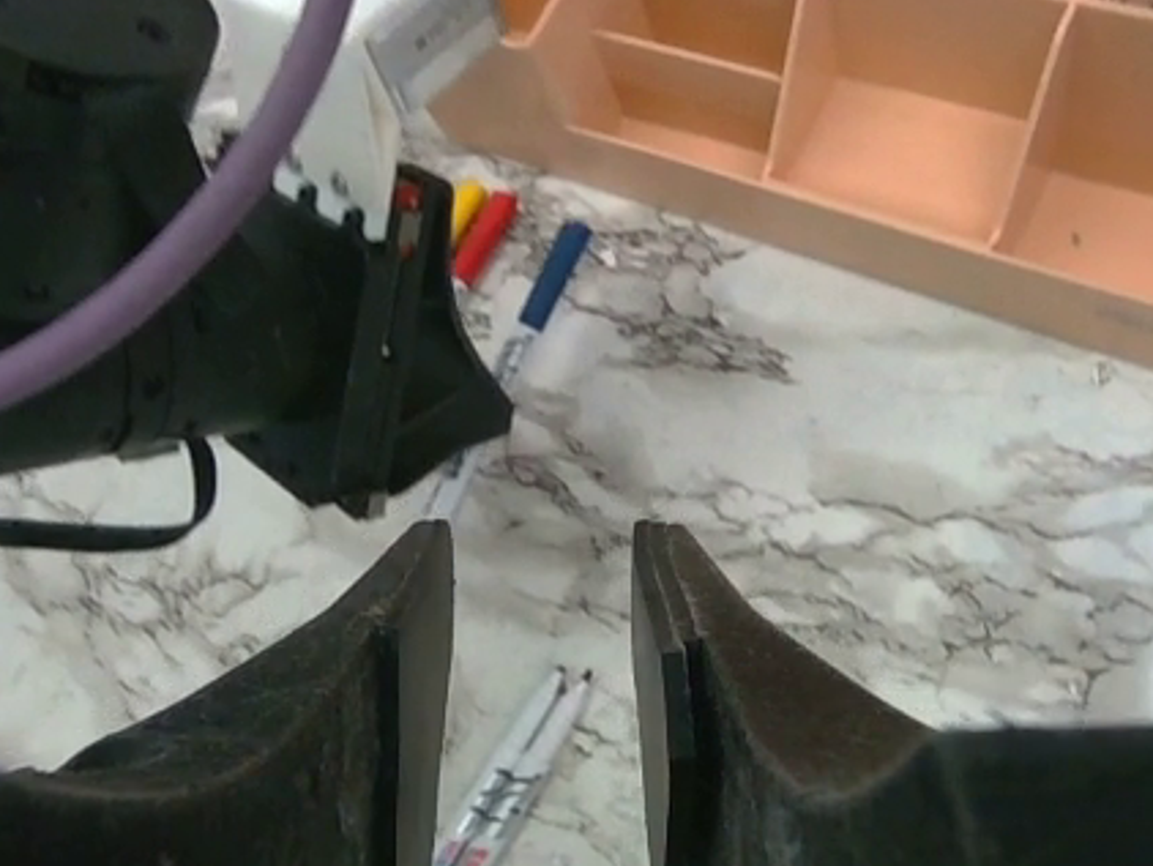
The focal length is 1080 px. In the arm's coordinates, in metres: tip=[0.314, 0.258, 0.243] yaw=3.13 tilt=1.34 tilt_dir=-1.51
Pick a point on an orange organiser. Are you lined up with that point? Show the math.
Orange organiser: pixel (1094, 170)
Spot straight below the gripper: (769, 757)
Error right in the picture ≈ 0.130 m
Error up in the picture ≈ 0.186 m
Picture right, in the arm's axes = (cos(yaw), sin(yaw)) = (cos(3.13), sin(3.13)) = (-1.000, 0.012)
Picture up, in the arm's axes = (-sin(yaw), cos(yaw)) = (-0.012, -1.000)
Move = error right × picture right + error up × picture up = 0.130 × (-1.000, 0.012) + 0.186 × (-0.012, -1.000) = (-0.132, -0.184) m
Goal = tip + move = (0.314, 0.258) + (-0.132, -0.184) = (0.182, 0.074) m
Length of the move = √((-0.132)² + (-0.184)²) = 0.226 m
Lined up (within 0.02 m)? 0.226 ≥ 0.02, so no
